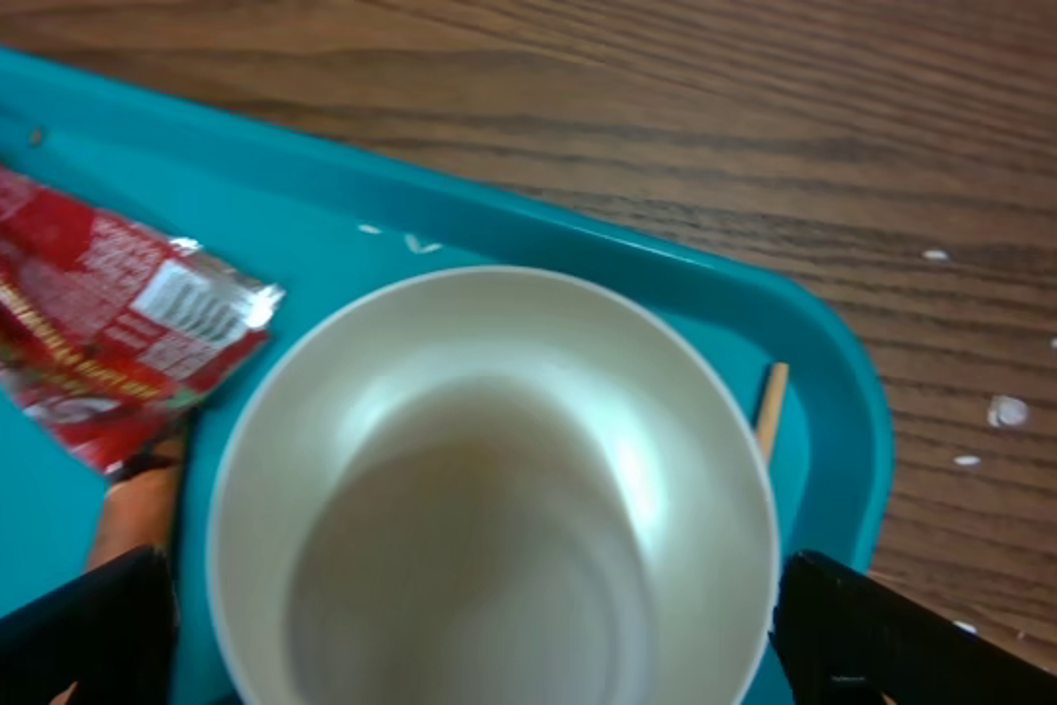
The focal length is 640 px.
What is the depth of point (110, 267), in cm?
18.2
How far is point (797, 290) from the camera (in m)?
0.163
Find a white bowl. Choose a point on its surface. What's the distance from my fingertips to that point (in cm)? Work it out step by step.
Where the fingertips would meet: pixel (472, 583), depth ≈ 9.5 cm
White bowl: pixel (494, 545), depth ≈ 16.7 cm
Ahead = object depth − fingertip depth = 16.7 − 9.5 = 7.2 cm
Right of the fingertips ≈ 0.6 cm
Down from the fingertips ≈ 1.7 cm
Total distance = √(ahead² + right² + down²) = √(7.2² + 0.6² + 1.7²) = 7.4 cm
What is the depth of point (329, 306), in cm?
18.3
